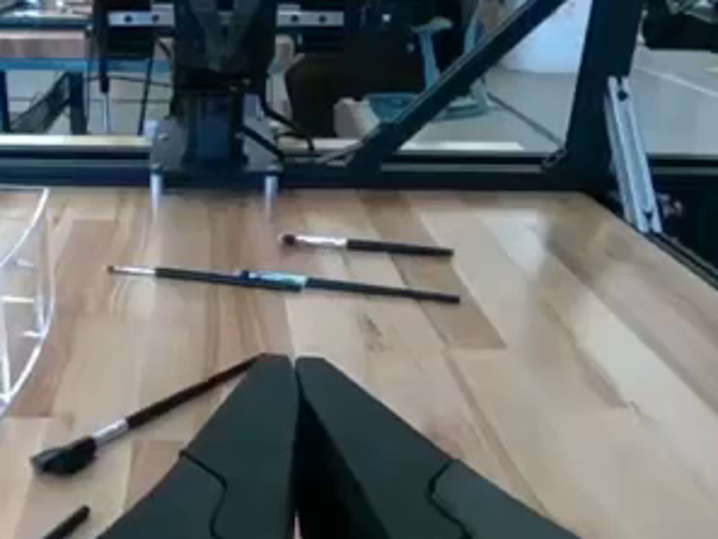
Q: Can you tell how far the spot at pixel (632,305) is from the camera?
A: 57.0 centimetres
Q: How far is the spot at pixel (402,211) from where the picture was taken?
A: 71.4 centimetres
Q: Checking: how far is the spot at pixel (197,182) from my camera right now?
A: 72.9 centimetres
